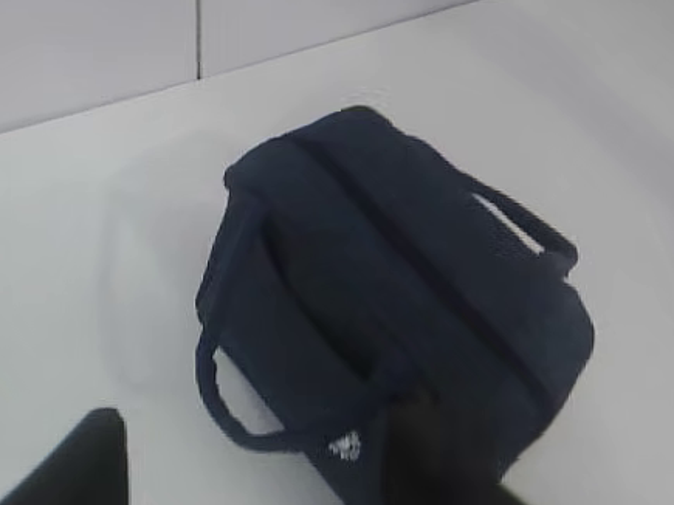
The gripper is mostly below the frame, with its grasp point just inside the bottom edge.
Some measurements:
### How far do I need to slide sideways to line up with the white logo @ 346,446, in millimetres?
That's 52 mm right.

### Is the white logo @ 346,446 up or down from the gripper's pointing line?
It's down in the gripper's frame.

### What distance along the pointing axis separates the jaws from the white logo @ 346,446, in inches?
That'd be 9.9 in.

